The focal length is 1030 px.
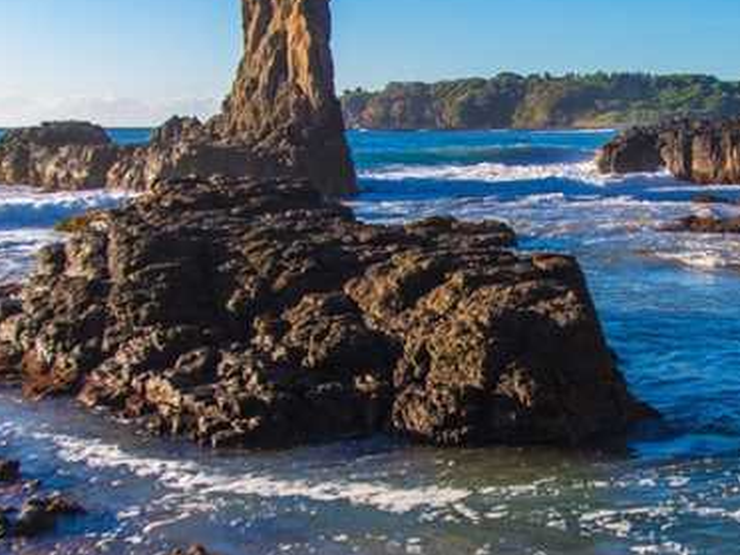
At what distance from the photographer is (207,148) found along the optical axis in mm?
72770

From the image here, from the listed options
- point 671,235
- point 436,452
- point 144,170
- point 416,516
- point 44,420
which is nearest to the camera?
point 416,516

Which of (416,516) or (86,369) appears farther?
(86,369)

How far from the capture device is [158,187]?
30.0m

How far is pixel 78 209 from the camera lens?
196 ft

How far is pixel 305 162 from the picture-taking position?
242ft

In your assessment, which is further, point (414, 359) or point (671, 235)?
point (671, 235)

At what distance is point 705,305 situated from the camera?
27.4 metres

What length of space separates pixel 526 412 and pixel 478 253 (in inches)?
203

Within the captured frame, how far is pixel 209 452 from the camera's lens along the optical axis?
1602 cm

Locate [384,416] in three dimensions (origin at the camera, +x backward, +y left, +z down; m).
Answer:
(-16.67, -0.27, 2.23)

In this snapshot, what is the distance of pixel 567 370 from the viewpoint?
51.9 ft

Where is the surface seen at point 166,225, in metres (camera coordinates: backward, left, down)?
(-23.36, 4.22, -1.07)

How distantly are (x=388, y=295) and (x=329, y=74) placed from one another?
63861 mm

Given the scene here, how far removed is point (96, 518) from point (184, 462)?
7.33 feet

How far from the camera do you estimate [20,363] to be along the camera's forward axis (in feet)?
70.0

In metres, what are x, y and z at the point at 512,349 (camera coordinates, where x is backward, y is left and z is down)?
(-15.92, -2.21, 1.12)

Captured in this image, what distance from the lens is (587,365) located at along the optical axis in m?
16.0

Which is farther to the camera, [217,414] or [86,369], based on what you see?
[86,369]

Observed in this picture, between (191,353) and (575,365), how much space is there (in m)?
6.81

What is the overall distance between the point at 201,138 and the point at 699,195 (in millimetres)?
35455

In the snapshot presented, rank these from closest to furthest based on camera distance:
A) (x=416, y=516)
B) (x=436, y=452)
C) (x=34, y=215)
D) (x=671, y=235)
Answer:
(x=416, y=516) → (x=436, y=452) → (x=671, y=235) → (x=34, y=215)

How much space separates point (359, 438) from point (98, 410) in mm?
4916
